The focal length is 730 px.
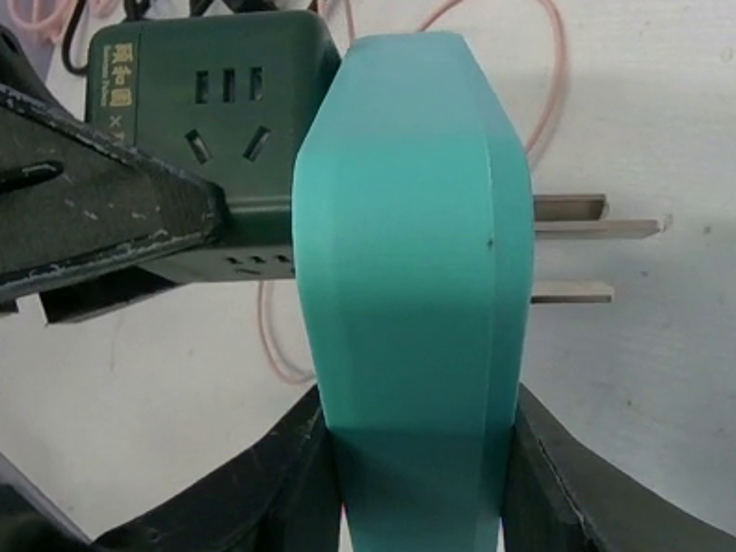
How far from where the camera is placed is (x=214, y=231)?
16.4cm

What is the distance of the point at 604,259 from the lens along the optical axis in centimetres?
27.7

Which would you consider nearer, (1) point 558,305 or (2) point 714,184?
(2) point 714,184

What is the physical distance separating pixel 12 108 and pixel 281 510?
117 mm

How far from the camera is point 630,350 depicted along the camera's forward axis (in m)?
0.262

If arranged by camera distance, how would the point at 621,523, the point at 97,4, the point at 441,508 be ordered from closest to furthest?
the point at 621,523 → the point at 441,508 → the point at 97,4

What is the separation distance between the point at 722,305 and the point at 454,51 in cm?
15.2

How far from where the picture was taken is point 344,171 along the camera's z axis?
0.302 feet

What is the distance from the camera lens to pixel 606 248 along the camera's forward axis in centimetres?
27.7

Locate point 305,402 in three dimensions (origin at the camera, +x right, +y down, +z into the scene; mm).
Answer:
(-11, 22, 130)

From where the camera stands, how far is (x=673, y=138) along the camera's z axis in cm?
26.7

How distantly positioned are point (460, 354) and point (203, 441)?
14.41 inches

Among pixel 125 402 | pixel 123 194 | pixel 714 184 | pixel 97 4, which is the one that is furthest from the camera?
pixel 97 4

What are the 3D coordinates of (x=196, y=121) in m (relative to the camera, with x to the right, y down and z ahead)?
(-0.038, -0.034, 0.168)

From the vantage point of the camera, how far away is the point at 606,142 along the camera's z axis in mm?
287

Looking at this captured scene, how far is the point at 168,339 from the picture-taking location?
483mm

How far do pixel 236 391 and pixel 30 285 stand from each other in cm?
27.2

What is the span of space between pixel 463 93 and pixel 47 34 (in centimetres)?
70.5

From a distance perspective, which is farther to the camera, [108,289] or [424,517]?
[108,289]

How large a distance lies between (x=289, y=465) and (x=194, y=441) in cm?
36.2

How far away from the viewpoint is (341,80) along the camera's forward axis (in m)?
0.127

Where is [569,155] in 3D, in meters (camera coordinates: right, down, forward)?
(0.083, -0.050, 0.298)
